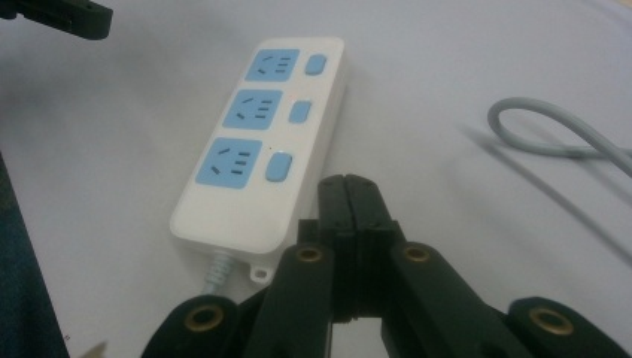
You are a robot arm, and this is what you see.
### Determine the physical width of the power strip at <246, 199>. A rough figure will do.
7cm.

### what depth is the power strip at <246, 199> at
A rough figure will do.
18cm.

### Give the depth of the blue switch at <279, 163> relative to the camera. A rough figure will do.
18cm.

